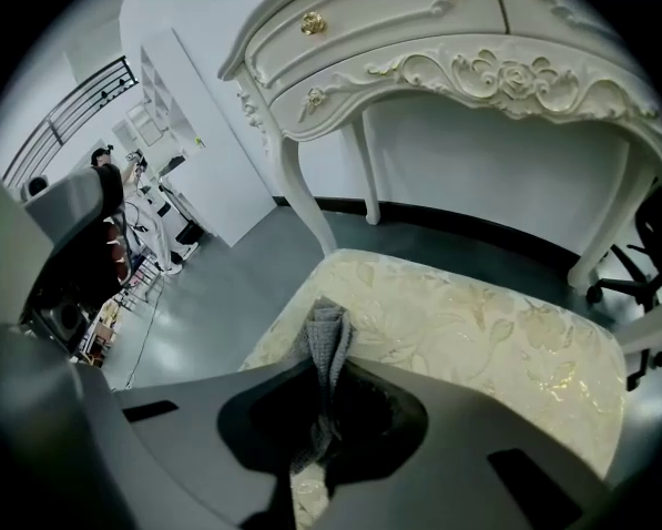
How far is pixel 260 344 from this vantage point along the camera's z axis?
0.461 ft

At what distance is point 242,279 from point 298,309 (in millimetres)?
1030

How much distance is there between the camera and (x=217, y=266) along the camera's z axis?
4.102ft

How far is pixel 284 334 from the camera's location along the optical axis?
134 mm

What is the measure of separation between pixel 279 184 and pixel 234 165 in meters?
1.096

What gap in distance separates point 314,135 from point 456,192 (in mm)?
570

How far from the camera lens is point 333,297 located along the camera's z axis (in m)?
0.140

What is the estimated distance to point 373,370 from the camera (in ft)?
0.273

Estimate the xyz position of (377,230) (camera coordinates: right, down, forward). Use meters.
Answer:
(0.234, -0.177, 0.822)

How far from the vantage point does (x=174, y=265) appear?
5.338ft

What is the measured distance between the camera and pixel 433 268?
0.132 m

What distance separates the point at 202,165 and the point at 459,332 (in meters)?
1.552

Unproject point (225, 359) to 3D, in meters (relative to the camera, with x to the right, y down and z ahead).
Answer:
(-0.541, 0.481, 0.702)

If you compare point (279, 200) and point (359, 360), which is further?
point (279, 200)

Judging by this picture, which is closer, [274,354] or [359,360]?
[359,360]

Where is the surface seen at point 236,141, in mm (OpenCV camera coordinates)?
(-729, -973, 1050)

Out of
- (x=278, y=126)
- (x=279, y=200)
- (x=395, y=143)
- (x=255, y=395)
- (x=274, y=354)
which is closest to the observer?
(x=255, y=395)

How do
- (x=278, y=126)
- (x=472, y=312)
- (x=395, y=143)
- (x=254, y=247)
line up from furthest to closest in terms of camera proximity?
(x=254, y=247), (x=395, y=143), (x=278, y=126), (x=472, y=312)

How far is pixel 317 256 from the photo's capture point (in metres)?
0.895

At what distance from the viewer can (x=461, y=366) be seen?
0.242ft

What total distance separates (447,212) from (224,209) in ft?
4.803

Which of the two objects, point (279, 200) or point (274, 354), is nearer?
point (274, 354)

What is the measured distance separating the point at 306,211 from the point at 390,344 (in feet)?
1.490
